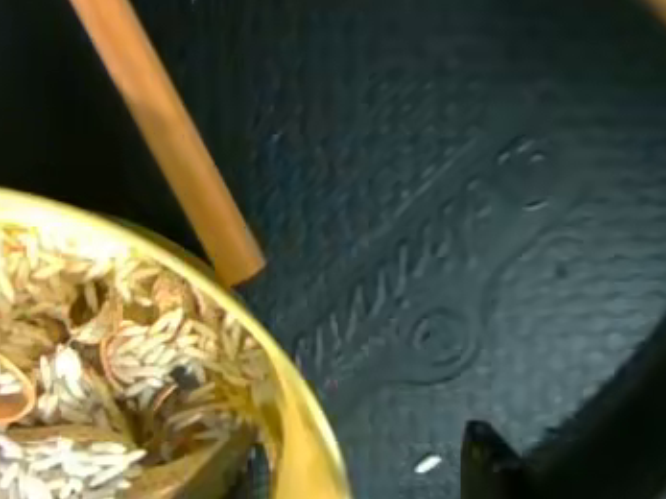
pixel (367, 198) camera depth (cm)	13.8
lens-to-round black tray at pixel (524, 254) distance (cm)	14.3
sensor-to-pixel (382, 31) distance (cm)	13.0
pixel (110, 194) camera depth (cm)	13.4
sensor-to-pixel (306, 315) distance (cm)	14.3
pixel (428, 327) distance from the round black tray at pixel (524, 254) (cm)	2.8
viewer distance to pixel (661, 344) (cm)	15.0
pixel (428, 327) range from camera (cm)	14.5
